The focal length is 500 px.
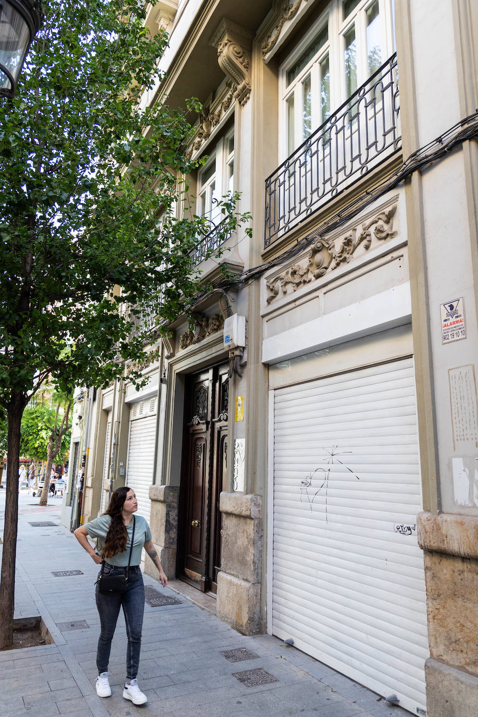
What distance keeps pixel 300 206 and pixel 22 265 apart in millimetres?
3322

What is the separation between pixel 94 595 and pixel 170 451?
2500mm

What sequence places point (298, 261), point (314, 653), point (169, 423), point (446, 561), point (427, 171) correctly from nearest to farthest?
point (446, 561)
point (427, 171)
point (314, 653)
point (298, 261)
point (169, 423)

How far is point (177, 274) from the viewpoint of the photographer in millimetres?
7023

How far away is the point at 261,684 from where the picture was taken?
14.0ft

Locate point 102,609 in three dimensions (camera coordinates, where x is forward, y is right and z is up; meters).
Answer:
(3.93, -1.07, -1.96)

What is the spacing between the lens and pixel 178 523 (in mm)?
8562

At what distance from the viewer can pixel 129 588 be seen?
3.98 m

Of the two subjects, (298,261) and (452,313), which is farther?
(298,261)

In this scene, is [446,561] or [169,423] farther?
[169,423]

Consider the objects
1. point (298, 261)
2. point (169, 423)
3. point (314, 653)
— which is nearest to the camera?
point (314, 653)

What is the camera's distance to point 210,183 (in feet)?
30.9

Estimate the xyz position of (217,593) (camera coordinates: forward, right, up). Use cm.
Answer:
(634, -27, -296)

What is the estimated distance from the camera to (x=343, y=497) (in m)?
4.79

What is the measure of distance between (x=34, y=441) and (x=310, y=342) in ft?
104

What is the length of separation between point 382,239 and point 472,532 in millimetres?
2544

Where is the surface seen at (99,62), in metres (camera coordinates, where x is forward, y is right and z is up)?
(6.12, -1.70, 3.61)

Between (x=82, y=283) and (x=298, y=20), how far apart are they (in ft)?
14.3

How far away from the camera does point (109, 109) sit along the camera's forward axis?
6.04 meters

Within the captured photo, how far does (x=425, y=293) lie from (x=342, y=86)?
3289 millimetres

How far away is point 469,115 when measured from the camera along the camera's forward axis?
11.8ft

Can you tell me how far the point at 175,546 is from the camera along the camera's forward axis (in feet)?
27.6

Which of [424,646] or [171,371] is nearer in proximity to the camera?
[424,646]
